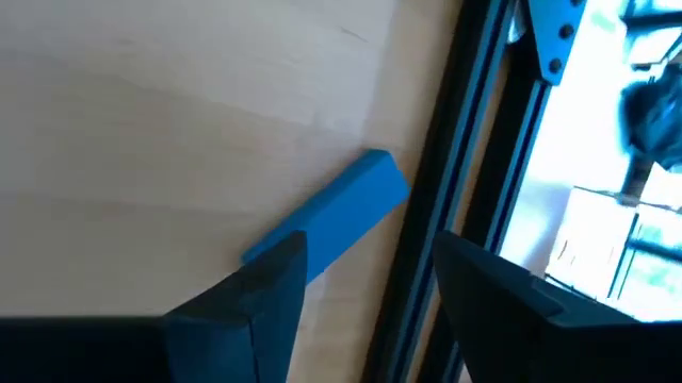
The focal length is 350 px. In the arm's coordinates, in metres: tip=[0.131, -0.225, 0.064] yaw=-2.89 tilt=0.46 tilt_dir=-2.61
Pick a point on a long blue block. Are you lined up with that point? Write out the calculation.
Long blue block: at (348, 206)
Going straight down, the gripper lands at: (295, 194)
Error right in the picture ≈ 0.026 m
Error up in the picture ≈ -0.007 m
Picture right, in the arm's axes = (cos(yaw), sin(yaw)) = (cos(-2.89), sin(-2.89)) = (-0.969, -0.249)
Picture up, in the arm's axes = (-sin(yaw), cos(yaw)) = (0.249, -0.969)
Move = error right × picture right + error up × picture up = 0.026 × (-0.969, -0.249) + (-0.007) × (0.249, -0.969) = (-0.027, 0.000) m
Target = tip + move = (0.131, -0.225) + (-0.027, 0.000) = (0.104, -0.225) m
Length of the move = √((-0.027)² + 0.000²) = 0.027 m
Lined up (within 0.02 m)? 0.027 ≥ 0.02, so no
